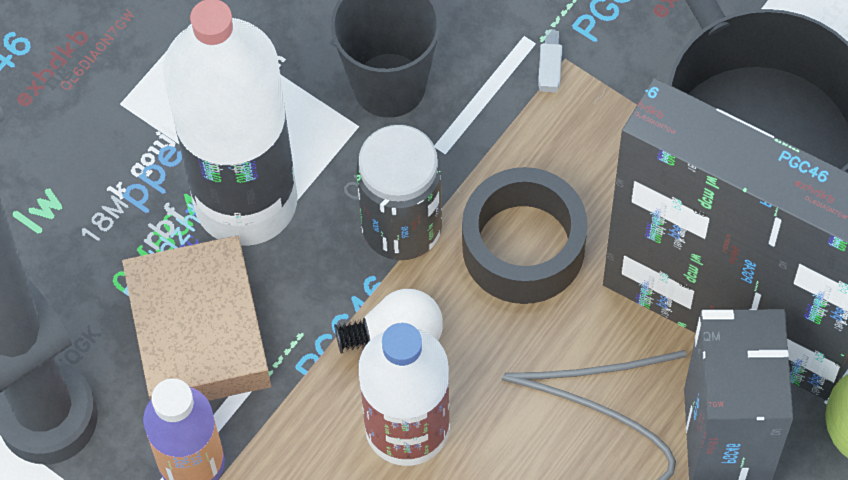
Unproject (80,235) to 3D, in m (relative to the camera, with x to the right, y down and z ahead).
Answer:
(-0.289, -0.004, 2.101)

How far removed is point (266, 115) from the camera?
191.2 cm

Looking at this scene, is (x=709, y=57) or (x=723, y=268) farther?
(x=709, y=57)

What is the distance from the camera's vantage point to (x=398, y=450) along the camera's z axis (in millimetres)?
1978

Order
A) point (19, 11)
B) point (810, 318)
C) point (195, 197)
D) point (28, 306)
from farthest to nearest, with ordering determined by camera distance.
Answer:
point (19, 11)
point (195, 197)
point (810, 318)
point (28, 306)

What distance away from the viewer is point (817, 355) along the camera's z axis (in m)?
1.961

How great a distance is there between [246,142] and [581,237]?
29.7 centimetres

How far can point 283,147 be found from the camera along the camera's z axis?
1.990m

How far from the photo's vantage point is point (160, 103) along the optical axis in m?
2.152

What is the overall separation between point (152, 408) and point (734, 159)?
18.95 inches

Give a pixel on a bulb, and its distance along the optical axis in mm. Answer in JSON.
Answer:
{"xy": [389, 313], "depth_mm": 2008}

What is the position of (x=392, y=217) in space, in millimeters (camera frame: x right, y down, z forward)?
(-25, -18, 2001)

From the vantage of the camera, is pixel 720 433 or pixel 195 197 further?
pixel 195 197

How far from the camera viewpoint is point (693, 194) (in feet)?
6.028

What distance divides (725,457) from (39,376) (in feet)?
1.733

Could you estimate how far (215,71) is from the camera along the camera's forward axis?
185.7cm

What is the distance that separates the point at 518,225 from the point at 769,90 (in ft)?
0.819

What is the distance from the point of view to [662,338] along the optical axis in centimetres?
205.1

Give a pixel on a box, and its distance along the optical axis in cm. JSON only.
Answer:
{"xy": [197, 319], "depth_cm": 202.5}
